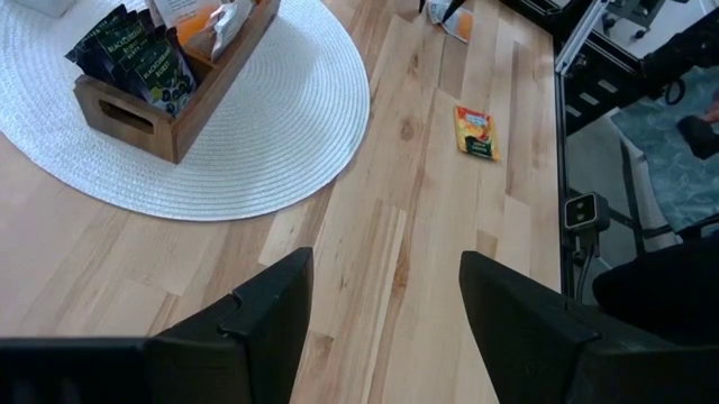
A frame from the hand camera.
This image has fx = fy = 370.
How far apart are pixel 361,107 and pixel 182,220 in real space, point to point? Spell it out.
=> Twenty-four centimetres
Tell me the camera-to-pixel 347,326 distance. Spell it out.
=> Thirty-four centimetres
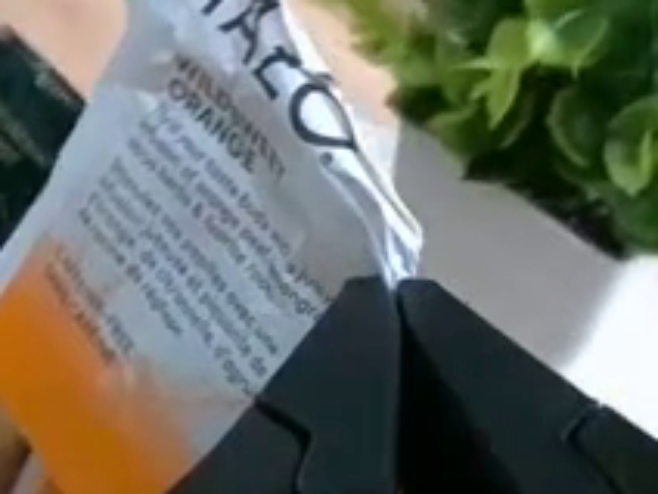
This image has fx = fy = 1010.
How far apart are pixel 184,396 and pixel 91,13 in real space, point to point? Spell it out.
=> Twenty-seven centimetres
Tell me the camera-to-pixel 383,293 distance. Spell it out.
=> Ten centimetres
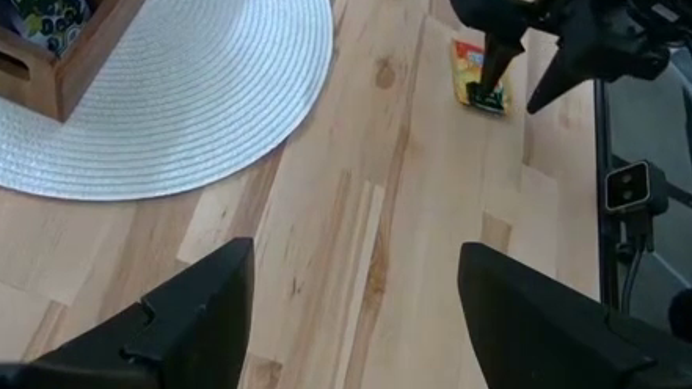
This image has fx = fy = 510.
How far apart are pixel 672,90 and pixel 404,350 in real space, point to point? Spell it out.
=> Two hundred seventy-two centimetres
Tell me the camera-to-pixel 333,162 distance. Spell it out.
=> Forty centimetres
